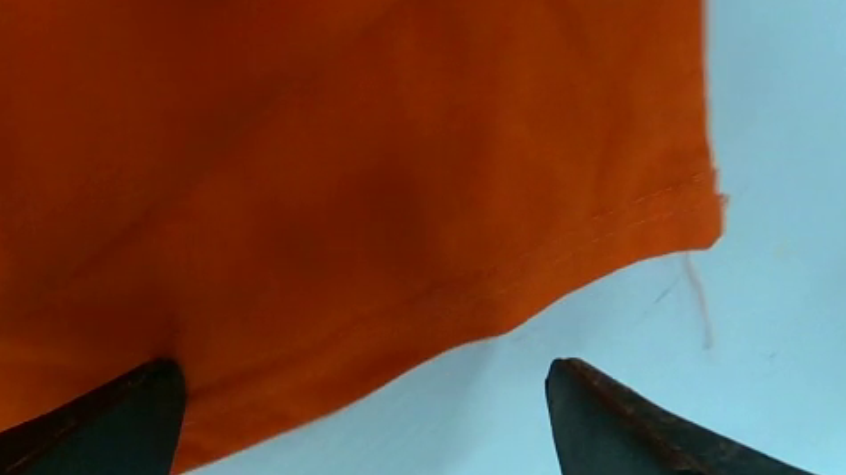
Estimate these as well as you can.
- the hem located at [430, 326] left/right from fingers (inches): right by 0.6
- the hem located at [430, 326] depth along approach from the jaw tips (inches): 0.5
